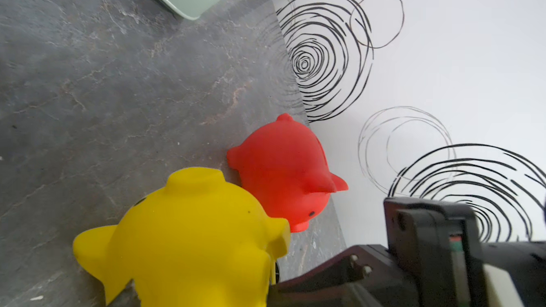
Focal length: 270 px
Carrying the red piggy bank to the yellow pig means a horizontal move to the left in the frame.
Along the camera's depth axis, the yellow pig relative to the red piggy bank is closer.
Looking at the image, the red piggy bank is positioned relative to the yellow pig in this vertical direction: up.
